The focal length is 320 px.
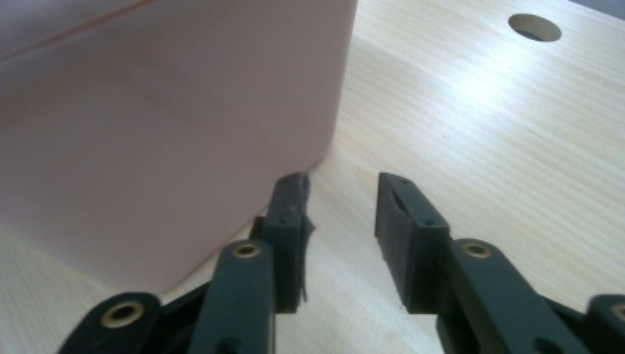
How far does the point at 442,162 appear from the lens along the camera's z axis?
21.1 cm

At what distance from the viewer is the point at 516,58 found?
0.927 feet

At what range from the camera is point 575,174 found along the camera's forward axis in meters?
0.212

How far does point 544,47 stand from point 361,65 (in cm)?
17.9

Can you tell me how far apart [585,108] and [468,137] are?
112 millimetres

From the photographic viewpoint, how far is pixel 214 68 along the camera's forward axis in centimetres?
8.7

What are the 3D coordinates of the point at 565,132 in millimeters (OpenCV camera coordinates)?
(187, -34, 234)

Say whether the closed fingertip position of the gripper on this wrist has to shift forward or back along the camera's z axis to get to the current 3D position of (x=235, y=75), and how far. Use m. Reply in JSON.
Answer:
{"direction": "back", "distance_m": 0.019}

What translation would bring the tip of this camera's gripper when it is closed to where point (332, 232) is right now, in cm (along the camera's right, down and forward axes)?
(0.3, 2.2, 6.7)

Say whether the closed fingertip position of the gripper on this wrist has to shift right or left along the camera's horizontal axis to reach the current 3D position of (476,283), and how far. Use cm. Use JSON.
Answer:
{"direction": "right", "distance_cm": 2.2}

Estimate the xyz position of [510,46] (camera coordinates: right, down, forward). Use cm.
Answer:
(18.4, -12.2, 29.3)

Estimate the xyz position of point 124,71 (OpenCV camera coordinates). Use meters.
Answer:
(-0.041, -0.024, 0.070)

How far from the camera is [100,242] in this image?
113mm

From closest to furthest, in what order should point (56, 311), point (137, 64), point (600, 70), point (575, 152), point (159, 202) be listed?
point (137, 64), point (159, 202), point (56, 311), point (575, 152), point (600, 70)

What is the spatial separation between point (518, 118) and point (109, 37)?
264mm

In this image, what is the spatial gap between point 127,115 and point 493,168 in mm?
211

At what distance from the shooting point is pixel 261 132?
0.134 meters

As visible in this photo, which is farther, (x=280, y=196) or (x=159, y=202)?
(x=159, y=202)

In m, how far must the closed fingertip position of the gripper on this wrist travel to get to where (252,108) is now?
0.045

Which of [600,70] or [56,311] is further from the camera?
[600,70]

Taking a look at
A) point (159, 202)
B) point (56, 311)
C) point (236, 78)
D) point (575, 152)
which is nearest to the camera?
point (236, 78)

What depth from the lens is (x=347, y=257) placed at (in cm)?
17.2

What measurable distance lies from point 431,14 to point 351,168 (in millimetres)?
213

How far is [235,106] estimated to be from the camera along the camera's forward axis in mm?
103

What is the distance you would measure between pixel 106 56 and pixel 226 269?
5.1cm

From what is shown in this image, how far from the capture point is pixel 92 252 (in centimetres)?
11.4
